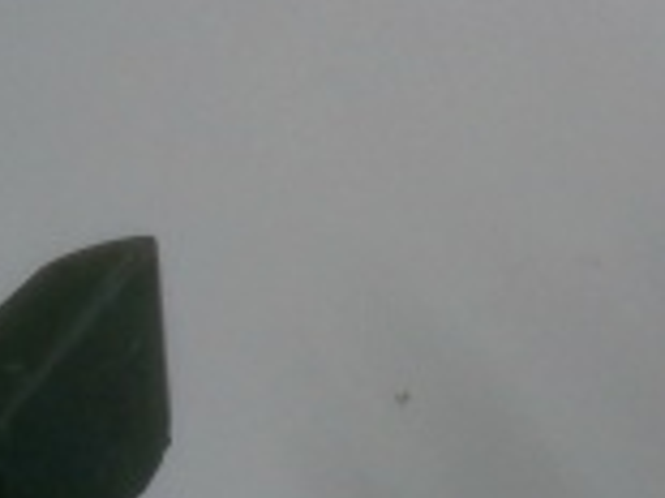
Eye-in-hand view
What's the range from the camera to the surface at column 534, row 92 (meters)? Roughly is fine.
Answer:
0.25 m
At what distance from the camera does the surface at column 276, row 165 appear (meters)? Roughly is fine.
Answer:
0.24 m
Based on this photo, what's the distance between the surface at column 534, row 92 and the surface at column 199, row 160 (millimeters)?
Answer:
90 mm
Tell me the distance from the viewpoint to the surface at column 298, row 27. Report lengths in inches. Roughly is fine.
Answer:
11 in
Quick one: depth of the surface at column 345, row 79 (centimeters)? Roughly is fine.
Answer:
26 cm
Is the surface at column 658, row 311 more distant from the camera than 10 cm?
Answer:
Yes
